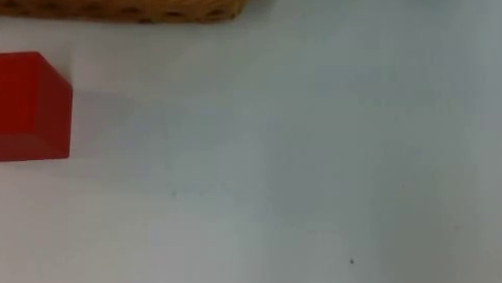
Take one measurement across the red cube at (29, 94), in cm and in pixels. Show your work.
Actual size ≈ 6.4 cm
Edges: (29, 52), (29, 159)
Apparent size = 159 − 52 = 107 px
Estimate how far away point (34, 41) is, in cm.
40.5
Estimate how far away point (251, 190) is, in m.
0.37
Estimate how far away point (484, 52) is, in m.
0.40
